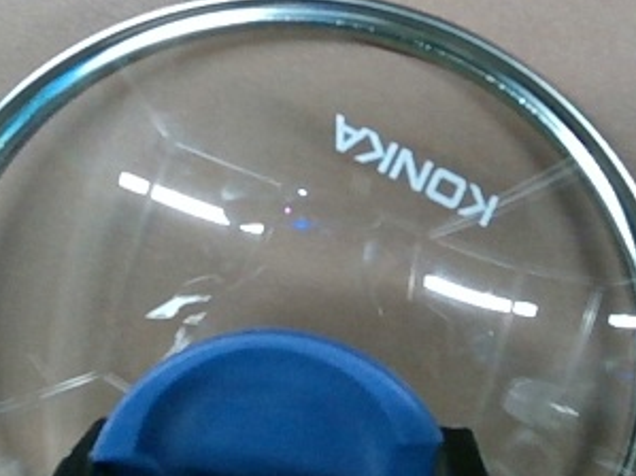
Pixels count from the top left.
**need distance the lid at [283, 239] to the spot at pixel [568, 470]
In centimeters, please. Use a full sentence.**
The lid at [283, 239] and the spot at pixel [568, 470] are 8.4 centimeters apart.

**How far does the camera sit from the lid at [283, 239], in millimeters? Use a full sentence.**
Seen from the camera, the lid at [283, 239] lies at a depth of 187 millimeters.

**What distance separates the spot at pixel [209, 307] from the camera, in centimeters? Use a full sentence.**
The range from the camera to the spot at pixel [209, 307] is 19.3 centimeters.

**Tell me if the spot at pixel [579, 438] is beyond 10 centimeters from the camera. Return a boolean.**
true

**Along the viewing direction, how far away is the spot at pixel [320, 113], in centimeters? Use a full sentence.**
From the viewpoint of this photo, the spot at pixel [320, 113] is 18.0 centimeters away.

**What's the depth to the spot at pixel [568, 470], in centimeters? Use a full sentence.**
The estimated depth of the spot at pixel [568, 470] from the camera is 19.1 centimeters.

